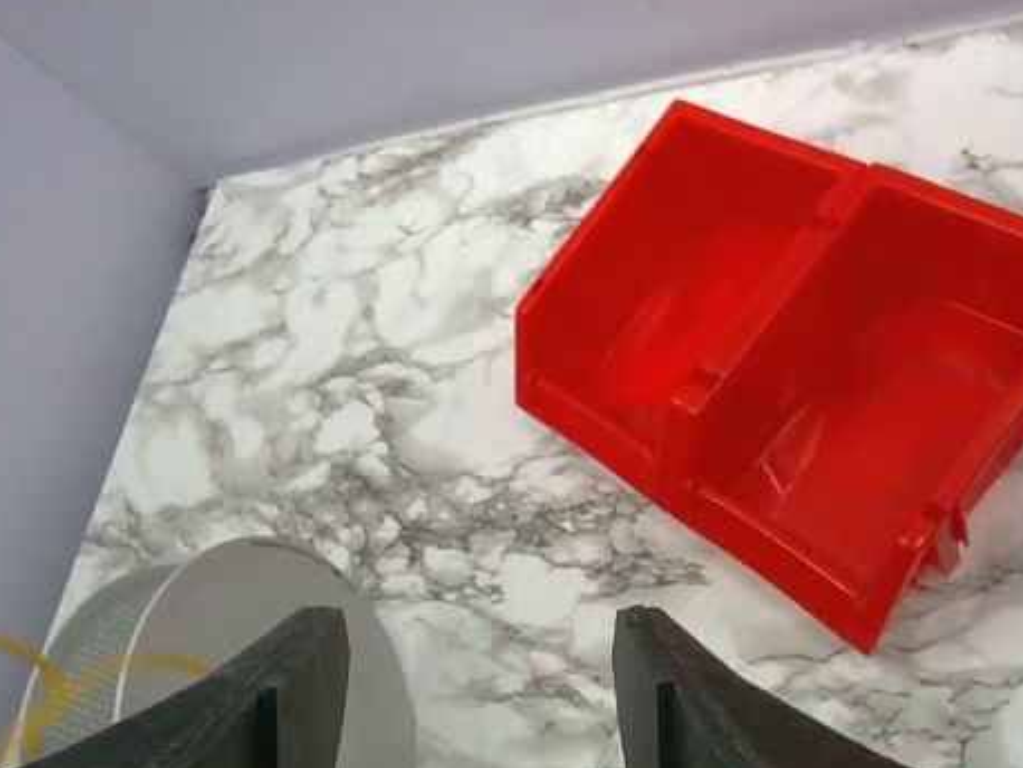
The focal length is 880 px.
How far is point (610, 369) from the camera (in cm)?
52.1
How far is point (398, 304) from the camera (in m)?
0.640
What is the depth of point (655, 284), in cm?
51.7
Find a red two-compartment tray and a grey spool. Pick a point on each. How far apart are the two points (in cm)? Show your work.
Red two-compartment tray: pixel (805, 342), depth: about 42.1 cm
Grey spool: pixel (204, 610), depth: about 39.2 cm
Difference across the image: about 30.6 cm
Depth difference = 42.1 - 39.2 = 2.9 cm
Straight-line distance = sqrt(difference across the image^2 + depth difference^2) = sqrt(30.6^2 + 2.9^2) = 30.7 cm
